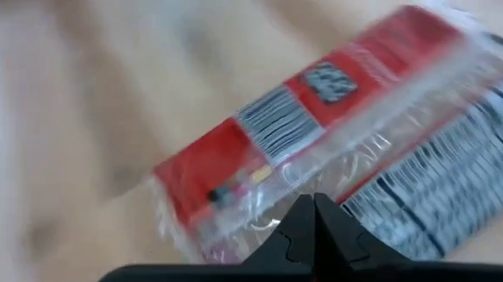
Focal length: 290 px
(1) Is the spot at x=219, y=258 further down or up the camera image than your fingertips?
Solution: down
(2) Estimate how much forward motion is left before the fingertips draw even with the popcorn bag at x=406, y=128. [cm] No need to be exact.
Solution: ~2 centimeters
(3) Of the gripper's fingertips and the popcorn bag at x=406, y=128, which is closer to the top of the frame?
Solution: the popcorn bag at x=406, y=128
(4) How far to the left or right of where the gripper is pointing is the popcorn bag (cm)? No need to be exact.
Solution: right by 4 centimeters
